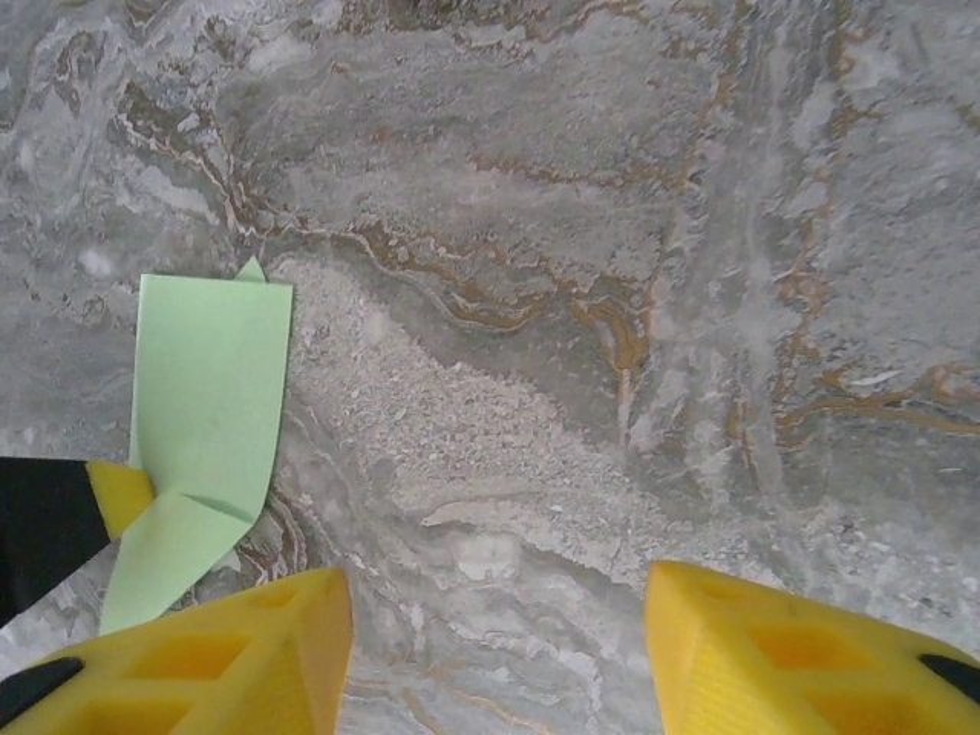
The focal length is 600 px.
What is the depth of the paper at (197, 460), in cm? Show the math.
Real span ≈ 14.6 cm
Edges: (181, 595), (219, 280)
Span in the image = √((219 - 181)² + (595 - 280)²) = 317 px
Depth = focal length × real span / span in the image = 600 × 14.6 / 317 = 27.6 cm
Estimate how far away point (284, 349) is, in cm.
24.9
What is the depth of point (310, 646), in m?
0.076
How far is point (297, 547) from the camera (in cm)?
23.9
